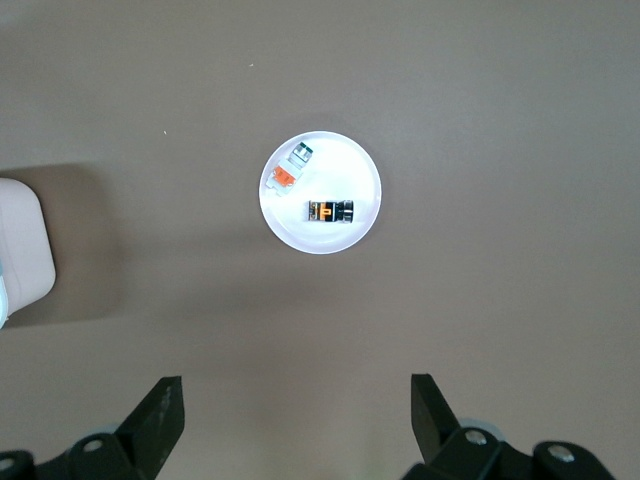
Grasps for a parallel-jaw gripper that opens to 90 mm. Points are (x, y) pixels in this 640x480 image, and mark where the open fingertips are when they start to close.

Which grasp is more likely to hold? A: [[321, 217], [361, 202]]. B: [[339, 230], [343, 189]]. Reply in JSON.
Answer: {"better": "B", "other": "finger_hits_object"}

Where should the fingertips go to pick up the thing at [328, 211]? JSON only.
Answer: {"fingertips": [[331, 194], [331, 226]]}

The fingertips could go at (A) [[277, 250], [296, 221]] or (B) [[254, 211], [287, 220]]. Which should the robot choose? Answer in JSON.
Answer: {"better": "A", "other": "slips"}

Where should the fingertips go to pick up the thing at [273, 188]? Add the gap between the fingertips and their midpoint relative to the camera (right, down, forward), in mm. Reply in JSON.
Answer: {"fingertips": [[269, 149], [305, 181]], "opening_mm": 72, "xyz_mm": [-52, -115, 586]}

